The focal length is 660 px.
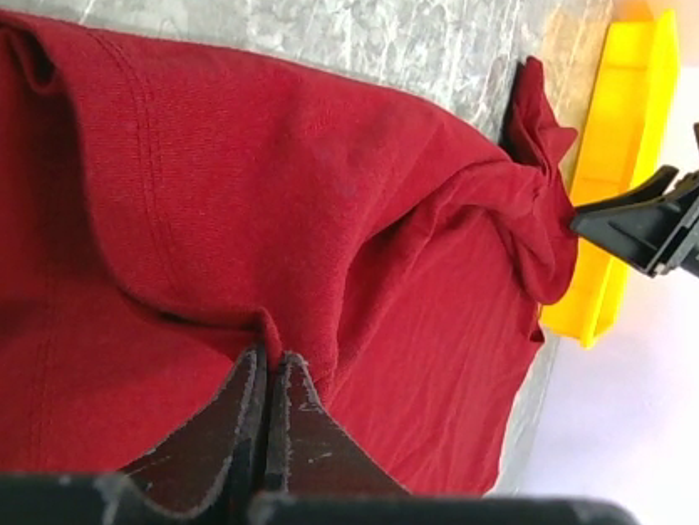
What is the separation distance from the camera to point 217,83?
0.195 meters

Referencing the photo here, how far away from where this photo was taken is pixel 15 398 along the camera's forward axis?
0.165 metres

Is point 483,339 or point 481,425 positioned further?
point 481,425

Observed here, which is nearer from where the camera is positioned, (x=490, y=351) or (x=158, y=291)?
(x=158, y=291)

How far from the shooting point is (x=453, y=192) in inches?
14.86

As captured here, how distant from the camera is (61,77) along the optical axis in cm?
15.0

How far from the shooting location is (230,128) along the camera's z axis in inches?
7.97

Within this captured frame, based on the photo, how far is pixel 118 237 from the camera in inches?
6.75

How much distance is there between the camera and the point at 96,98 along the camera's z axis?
157 millimetres

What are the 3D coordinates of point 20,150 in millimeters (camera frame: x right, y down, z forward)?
(-80, -27, 155)

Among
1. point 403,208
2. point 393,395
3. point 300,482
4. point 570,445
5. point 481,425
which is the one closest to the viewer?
point 300,482

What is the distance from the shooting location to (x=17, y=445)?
6.62 inches

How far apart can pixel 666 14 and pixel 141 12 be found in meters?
0.702

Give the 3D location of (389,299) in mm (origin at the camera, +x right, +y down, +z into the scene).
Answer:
(20, 19, 339)

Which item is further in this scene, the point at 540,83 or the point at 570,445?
the point at 570,445

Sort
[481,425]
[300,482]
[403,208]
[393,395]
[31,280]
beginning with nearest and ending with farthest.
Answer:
1. [300,482]
2. [31,280]
3. [403,208]
4. [393,395]
5. [481,425]

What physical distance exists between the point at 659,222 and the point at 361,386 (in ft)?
1.217

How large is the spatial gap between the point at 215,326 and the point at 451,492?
456mm

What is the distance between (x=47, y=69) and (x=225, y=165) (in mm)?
62

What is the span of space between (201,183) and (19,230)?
0.180 ft

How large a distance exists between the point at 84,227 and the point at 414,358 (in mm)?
304

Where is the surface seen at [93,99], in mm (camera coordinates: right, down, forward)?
(-62, -40, 157)

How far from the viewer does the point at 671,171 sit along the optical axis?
0.655 meters
